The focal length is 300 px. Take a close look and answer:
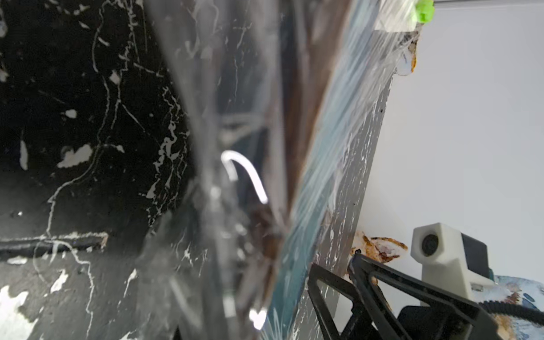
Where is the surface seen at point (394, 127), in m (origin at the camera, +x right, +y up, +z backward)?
(0.249, 0.088, -0.688)

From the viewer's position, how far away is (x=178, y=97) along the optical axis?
0.505 feet

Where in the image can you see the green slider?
(425, 10)

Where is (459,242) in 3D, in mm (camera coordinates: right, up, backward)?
(148, -53, -284)

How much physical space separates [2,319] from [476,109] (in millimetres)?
738

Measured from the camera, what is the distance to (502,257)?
0.616m

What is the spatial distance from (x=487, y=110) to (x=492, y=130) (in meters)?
0.037

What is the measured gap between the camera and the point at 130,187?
0.139 meters

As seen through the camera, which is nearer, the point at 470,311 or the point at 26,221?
the point at 26,221

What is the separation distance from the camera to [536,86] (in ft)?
2.000

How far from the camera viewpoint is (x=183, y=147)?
16.6 cm

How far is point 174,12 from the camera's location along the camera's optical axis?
0.137 m

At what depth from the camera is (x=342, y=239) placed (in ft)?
1.904

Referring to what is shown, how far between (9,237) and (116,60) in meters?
0.078

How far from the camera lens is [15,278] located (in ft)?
0.335

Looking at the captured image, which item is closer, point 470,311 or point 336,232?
point 470,311

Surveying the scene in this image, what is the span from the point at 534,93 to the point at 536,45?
80 millimetres

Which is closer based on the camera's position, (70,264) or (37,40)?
(37,40)
